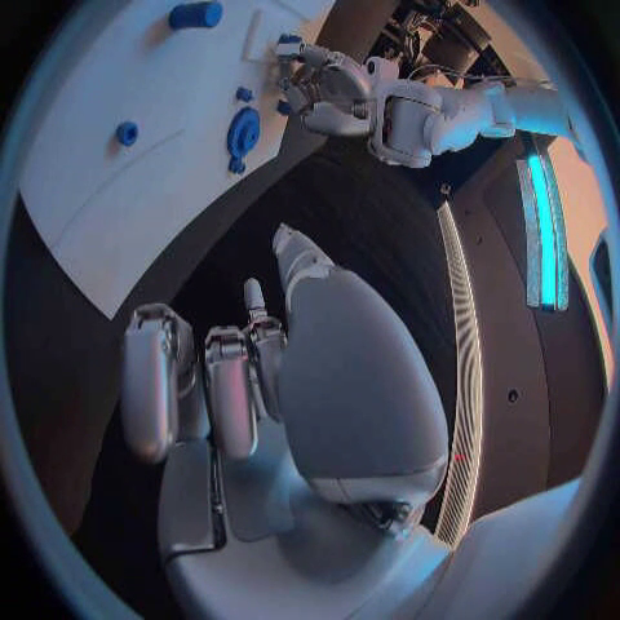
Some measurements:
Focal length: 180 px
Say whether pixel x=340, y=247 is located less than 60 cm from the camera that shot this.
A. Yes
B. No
B. No
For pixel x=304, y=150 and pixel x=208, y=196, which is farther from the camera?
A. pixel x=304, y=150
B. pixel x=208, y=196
A. pixel x=304, y=150
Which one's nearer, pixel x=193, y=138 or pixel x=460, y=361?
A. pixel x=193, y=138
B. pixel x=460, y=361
A. pixel x=193, y=138
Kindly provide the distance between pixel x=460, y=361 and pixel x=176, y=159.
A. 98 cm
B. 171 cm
B. 171 cm
